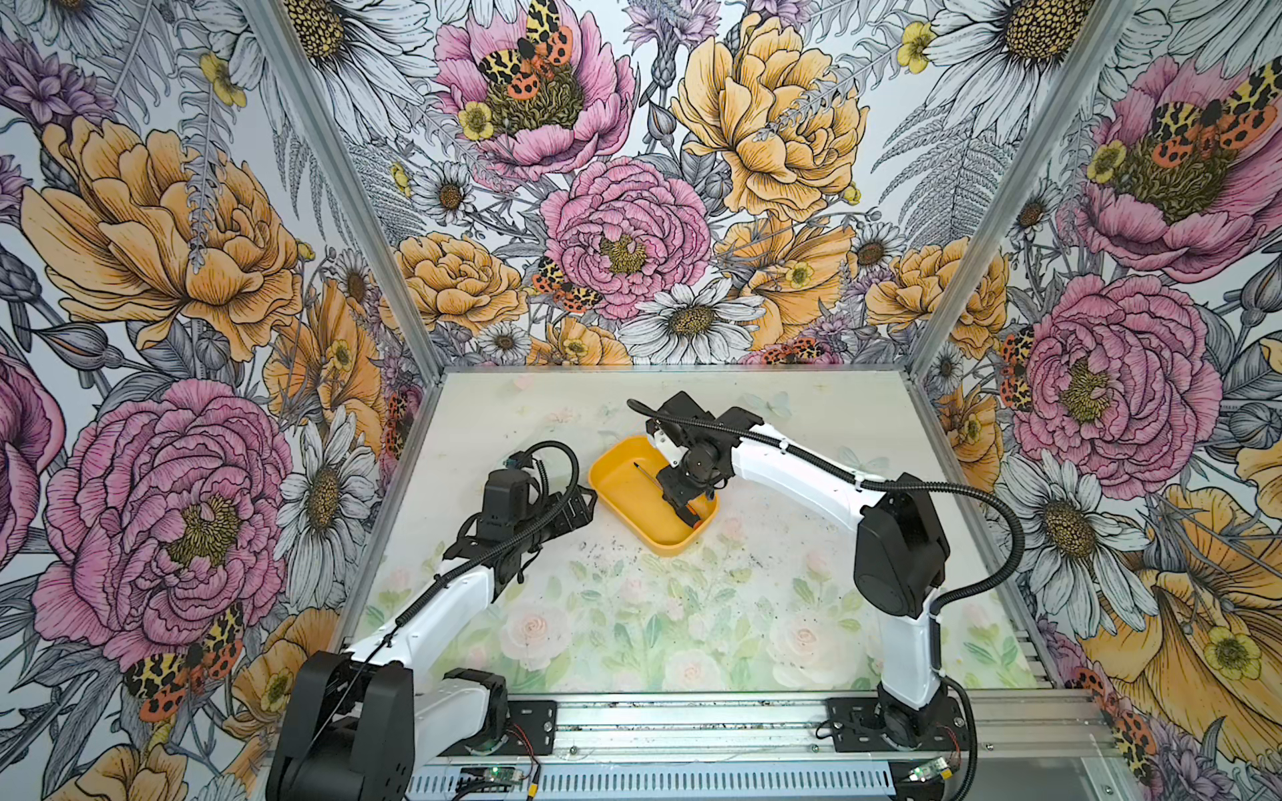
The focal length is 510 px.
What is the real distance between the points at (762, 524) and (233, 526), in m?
0.83
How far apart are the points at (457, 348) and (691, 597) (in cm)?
81.3
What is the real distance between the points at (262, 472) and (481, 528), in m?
0.34
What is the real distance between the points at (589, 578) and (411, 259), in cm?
73.9
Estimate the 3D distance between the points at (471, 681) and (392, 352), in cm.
73.3
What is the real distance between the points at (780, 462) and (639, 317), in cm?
66.0
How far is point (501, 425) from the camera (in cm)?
112.4
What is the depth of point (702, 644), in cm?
83.3
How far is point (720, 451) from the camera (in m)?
0.65
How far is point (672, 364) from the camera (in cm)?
128.6
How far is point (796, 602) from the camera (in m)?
0.88
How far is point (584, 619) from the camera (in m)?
0.86
